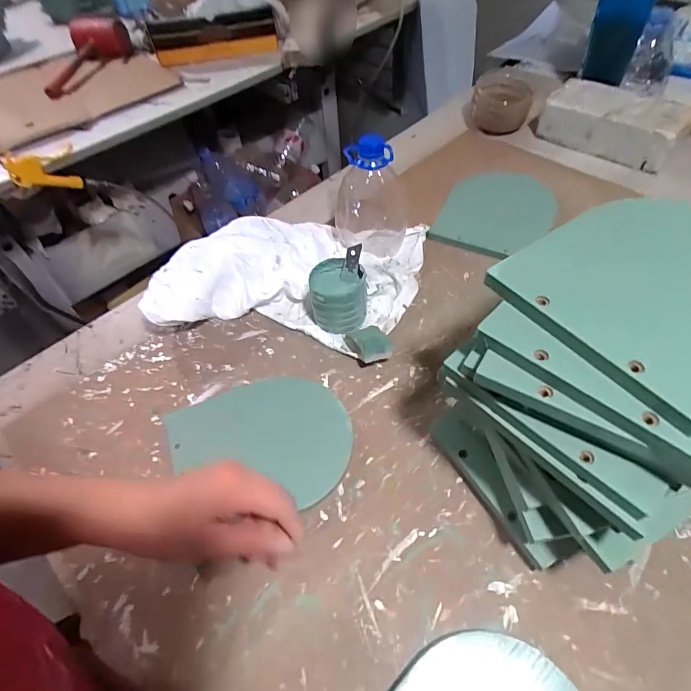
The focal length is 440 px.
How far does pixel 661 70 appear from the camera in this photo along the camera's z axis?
77.8 cm

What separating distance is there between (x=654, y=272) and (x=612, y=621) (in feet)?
0.883

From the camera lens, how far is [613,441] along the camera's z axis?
253 mm

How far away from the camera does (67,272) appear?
4.832 ft

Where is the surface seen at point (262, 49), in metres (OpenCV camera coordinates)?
(-0.213, -0.757, 1.120)

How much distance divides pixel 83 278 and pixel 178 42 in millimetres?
802

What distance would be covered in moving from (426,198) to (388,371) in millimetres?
352

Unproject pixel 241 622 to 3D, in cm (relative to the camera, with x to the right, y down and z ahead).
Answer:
(-8.3, 22.0, 34.8)

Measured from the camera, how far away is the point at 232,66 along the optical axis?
1.236 m

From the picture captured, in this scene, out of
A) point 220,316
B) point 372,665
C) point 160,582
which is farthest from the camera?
point 220,316

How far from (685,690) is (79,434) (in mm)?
564

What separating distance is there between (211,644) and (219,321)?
0.340 metres

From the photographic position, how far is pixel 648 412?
0.237 m

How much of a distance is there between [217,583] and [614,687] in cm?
30.7

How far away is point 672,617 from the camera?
1.098 ft

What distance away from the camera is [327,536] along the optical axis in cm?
38.5

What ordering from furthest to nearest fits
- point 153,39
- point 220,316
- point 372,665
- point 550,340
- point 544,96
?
1. point 153,39
2. point 544,96
3. point 220,316
4. point 372,665
5. point 550,340

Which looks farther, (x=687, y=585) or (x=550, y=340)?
(x=687, y=585)

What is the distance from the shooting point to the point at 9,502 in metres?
0.292

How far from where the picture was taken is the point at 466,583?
35.5cm

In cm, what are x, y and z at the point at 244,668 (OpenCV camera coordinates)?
(-7.6, 24.4, 33.0)

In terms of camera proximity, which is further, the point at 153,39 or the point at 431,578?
the point at 153,39

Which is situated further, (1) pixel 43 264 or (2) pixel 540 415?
(1) pixel 43 264
